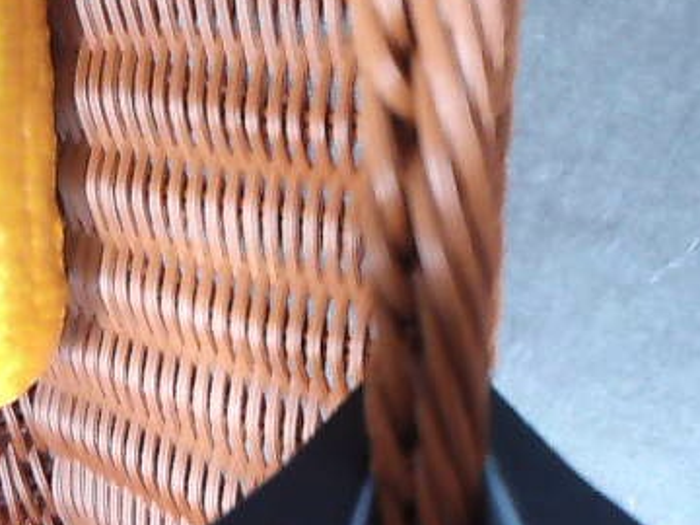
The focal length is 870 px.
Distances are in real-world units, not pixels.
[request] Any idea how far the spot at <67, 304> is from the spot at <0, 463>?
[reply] 0.058m.
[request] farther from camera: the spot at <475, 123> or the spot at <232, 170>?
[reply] The spot at <232, 170>.
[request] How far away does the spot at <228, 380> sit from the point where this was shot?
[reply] 0.188m.
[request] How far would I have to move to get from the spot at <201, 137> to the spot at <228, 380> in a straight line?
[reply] 0.051m.
